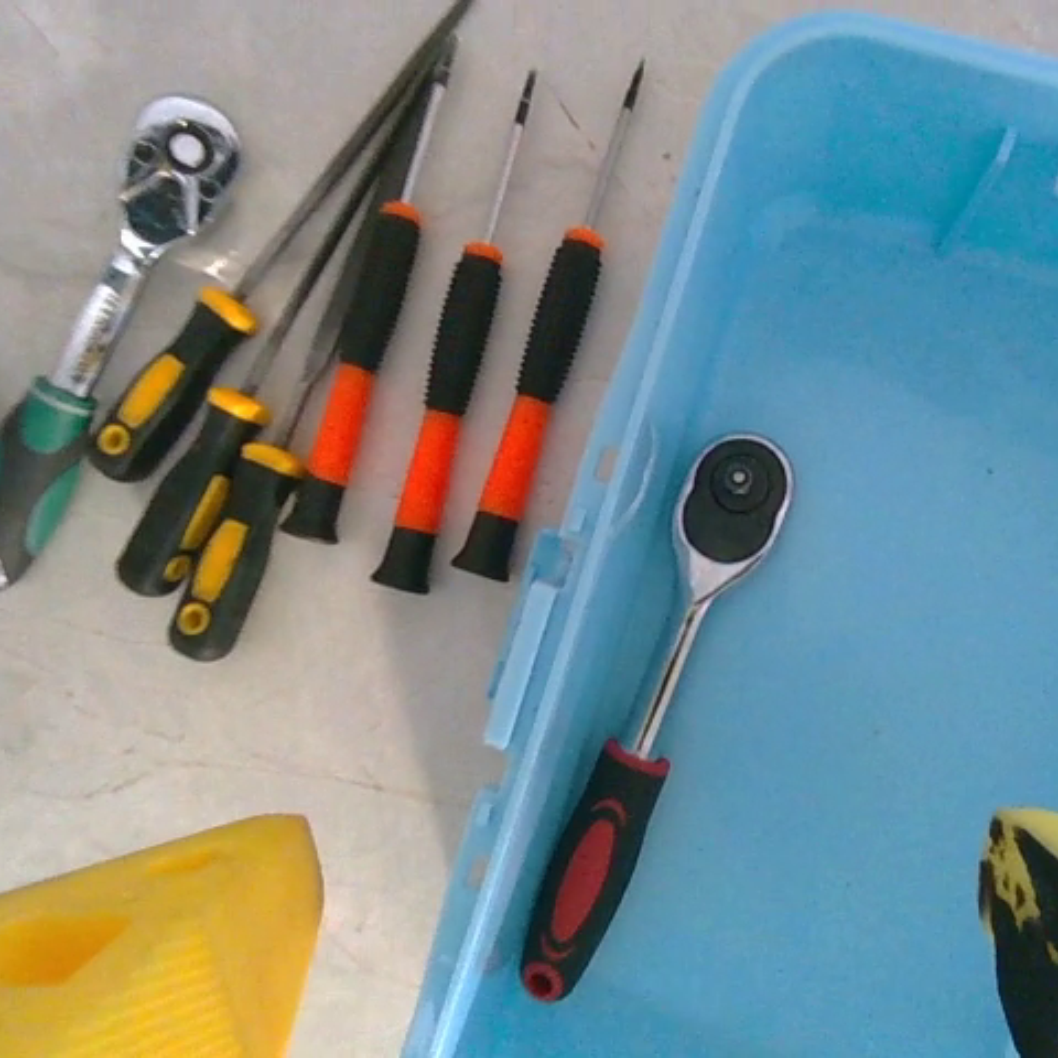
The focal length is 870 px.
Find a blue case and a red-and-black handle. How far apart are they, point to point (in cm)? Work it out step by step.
Blue case: pixel (1052, 585), depth ≈ 21.6 cm
Red-and-black handle: pixel (602, 838), depth ≈ 21.2 cm
Offset in the image plane ≈ 12.8 cm
Depth offset = 21.6 − 21.2 = 0.4 cm
Total distance = √(offset in the image plane² + depth offset²) = √(12.8² + 0.4²) = 12.8 cm
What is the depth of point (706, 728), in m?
0.224
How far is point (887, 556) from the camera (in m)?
0.221
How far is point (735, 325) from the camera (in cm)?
22.6
